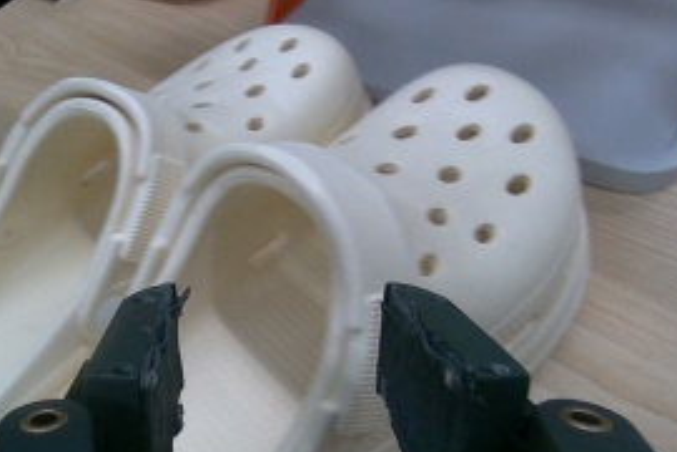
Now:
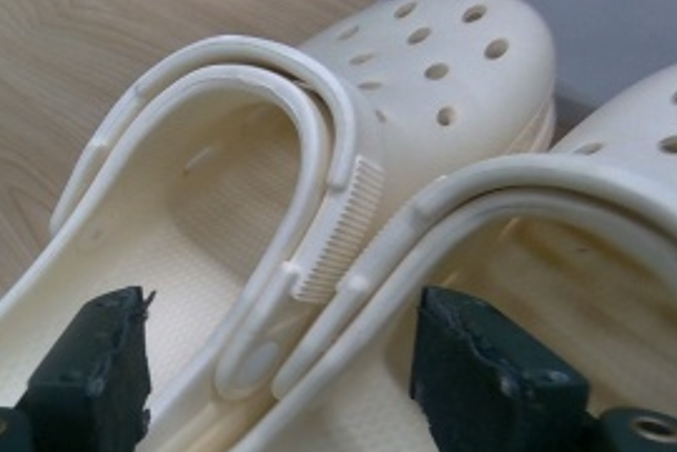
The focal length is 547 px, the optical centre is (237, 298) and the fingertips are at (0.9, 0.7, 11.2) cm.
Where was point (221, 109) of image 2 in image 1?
[90, 131]
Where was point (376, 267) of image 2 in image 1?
[168, 230]
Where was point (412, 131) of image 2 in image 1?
[224, 136]
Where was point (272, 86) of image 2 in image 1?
[101, 112]
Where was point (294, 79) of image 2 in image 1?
[116, 105]
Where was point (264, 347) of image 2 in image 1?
[111, 299]
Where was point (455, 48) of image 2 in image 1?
[271, 73]
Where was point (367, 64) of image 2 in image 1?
[206, 88]
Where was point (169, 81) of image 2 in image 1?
[41, 112]
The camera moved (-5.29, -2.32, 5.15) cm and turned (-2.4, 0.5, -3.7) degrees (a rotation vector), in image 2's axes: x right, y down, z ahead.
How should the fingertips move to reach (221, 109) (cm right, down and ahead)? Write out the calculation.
In image 1: (90, 131)
Lens distortion: small
Without the rotation = (90, 131) rotated by (2.4, -0.5, 3.7) degrees = (95, 96)
Parallax in x = 95 − 221 = -126 px
Pixels from centre = 95 − 237 = -142 px
Depth = (focal length × move right − pixels from centre × move ahead) ÷ parallax = (547 × (-5.29) − (-142) × 5.15) ÷ (-126) = (-2893.63 − (-731.3)) ÷ (-126) = -2162.33 ÷ (-126) = 17.2 cm
Right of the camera = (x − centre x) × depth ÷ focal length = (221 − 237) × 17.2 ÷ 547 = -0.5 cm
Down from the camera = (y − centre y) × depth ÷ focal length = (109 − 298) × 17.2 ÷ 547 = -5.9 cm
Offset = (right, down, depth) − fingertips = (-0.5, -5.9, 17.2) − (0.9, 0.7, 11.2) = (-1.4, -6.6, 6.0) cm
Would closing now pinch that exact spot? no
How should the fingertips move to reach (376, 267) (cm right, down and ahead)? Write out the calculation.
In image 1: (168, 230)
Lens distortion: small
Without the rotation = (168, 230) rotated by (2.4, -0.5, 3.7) degrees = (168, 202)
Parallax in x = 168 − 376 = -208 px
Pixels from centre = 168 − 237 = -69 px
Depth = (focal length × move right − pixels from centre × move ahead) ÷ parallax = (547 × (-5.29) − (-69) × 5.15) ÷ (-208) = (-2893.63 − (-355.35)) ÷ (-208) = -2538.28 ÷ (-208) = 12.2 cm
Right of the camera = (x − centre x) × depth ÷ focal length = (376 − 237) × 12.2 ÷ 547 = 3.1 cm
Down from the camera = (y − centre y) × depth ÷ focal length = (267 − 298) × 12.2 ÷ 547 = -0.7 cm
Offset = (right, down, depth) − fingertips = (3.1, -0.7, 12.2) − (0.9, 0.7, 11.2) = (2.2, -1.4, 1.0) cm
Would closing now pinch that exact spot? maybe
